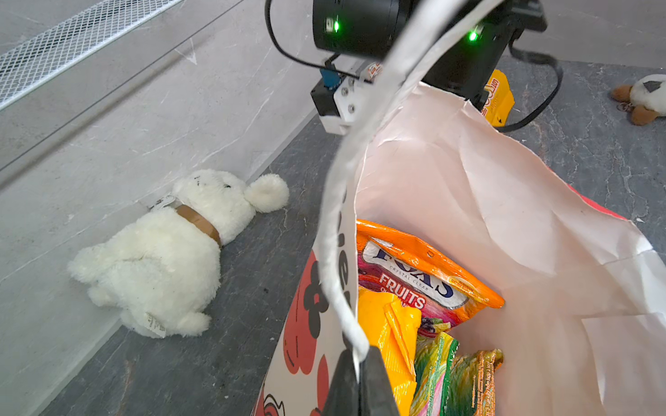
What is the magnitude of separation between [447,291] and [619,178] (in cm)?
32.3

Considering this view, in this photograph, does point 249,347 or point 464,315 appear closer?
point 464,315

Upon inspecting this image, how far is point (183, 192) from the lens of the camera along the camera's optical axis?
0.461 metres

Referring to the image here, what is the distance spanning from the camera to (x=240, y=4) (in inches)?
19.86

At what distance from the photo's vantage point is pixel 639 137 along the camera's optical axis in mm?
383

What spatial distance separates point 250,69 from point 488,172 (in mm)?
493

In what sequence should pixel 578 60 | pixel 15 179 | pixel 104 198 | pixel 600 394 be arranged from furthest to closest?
pixel 578 60, pixel 104 198, pixel 15 179, pixel 600 394

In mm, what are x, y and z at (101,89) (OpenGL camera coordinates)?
(-291, 142, -411)

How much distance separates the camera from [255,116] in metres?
0.585

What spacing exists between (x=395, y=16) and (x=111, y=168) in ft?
1.424

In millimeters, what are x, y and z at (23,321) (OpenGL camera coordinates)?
(-385, -132, -427)

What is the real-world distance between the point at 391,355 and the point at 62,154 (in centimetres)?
44.7

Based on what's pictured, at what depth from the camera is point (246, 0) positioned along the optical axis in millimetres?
510

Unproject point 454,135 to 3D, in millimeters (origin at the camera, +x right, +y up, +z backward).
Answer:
(70, 39, -168)

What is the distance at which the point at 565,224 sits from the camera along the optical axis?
173 millimetres

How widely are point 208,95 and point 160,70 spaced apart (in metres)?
0.076

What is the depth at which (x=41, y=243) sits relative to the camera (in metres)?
0.416

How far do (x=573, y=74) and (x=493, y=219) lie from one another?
48.6 cm

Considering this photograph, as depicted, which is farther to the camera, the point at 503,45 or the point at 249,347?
the point at 249,347

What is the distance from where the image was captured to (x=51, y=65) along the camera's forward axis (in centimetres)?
29.2

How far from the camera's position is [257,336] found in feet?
1.324

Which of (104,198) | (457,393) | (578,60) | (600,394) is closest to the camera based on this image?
(600,394)
